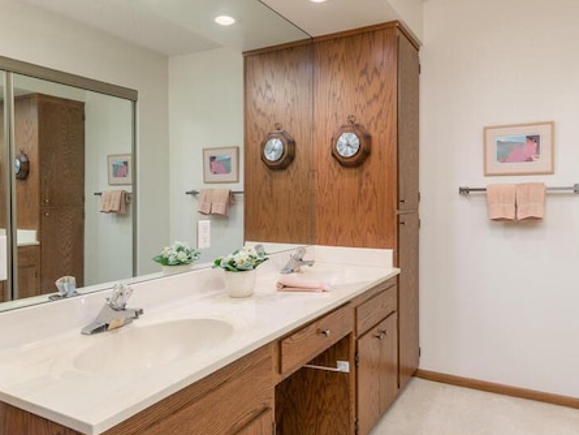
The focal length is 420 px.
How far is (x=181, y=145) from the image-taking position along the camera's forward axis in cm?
193

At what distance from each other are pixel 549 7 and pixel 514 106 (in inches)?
24.2

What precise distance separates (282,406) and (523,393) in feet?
5.04

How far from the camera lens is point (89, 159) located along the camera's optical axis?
1.54 m

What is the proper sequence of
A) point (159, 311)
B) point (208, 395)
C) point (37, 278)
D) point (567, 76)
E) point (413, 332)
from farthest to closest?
1. point (413, 332)
2. point (567, 76)
3. point (159, 311)
4. point (37, 278)
5. point (208, 395)

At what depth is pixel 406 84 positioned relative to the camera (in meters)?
2.57

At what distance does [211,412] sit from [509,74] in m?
2.53

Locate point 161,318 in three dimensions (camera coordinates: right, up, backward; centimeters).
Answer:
(-45, -35, -156)

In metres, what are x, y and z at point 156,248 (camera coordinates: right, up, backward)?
(-0.54, -0.12, -1.79)

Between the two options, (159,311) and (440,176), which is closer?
(159,311)

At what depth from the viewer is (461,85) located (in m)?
2.68

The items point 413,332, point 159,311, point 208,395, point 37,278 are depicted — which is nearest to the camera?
point 208,395

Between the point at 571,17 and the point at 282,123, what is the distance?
1828mm

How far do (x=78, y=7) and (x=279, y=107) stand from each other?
50.6 inches

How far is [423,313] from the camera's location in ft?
9.51

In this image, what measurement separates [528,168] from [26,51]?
2561 mm

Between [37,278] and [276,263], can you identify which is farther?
[276,263]

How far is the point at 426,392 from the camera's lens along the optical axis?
2735 millimetres

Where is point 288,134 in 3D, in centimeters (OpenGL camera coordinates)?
(0, 52, -261)

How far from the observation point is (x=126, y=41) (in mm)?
1651

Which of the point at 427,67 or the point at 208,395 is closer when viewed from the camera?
the point at 208,395

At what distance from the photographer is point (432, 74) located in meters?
2.77

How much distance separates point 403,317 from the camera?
263 centimetres
